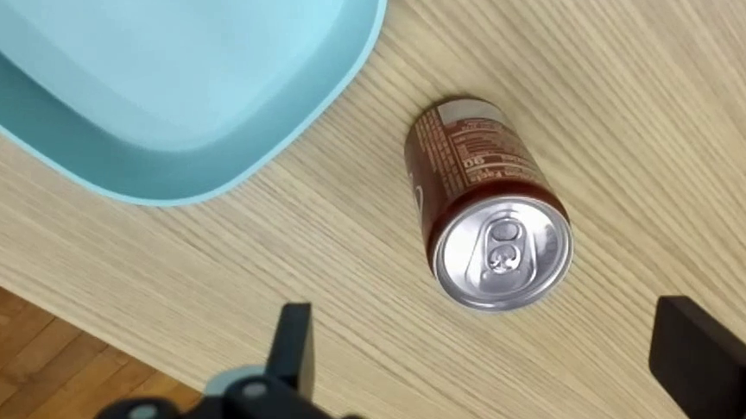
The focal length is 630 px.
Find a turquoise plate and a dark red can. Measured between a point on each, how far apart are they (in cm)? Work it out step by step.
Turquoise plate: pixel (144, 35), depth ~ 28.3 cm
Dark red can: pixel (483, 200), depth ~ 22.4 cm
Gap in the image plane ~ 16.1 cm
Depth gap = 28.3 - 22.4 = 5.9 cm
Distance = sqrt(gap in the image plane**2 + depth gap**2) = sqrt(16.1**2 + 5.9**2) = 17.1 cm
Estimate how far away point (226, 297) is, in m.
0.366
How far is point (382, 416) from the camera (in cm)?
42.9
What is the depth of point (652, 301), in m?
0.382
